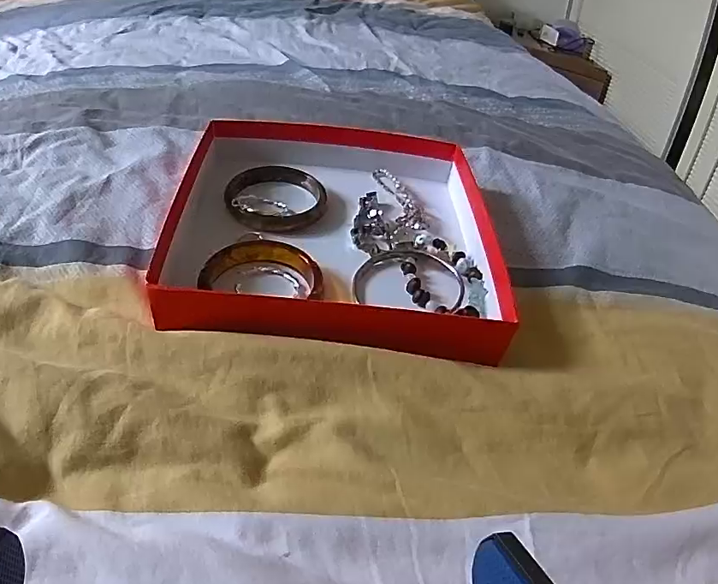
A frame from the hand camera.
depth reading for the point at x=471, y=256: 0.374 m
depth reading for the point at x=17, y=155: 0.408 m
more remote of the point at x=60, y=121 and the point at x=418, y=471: The point at x=60, y=121
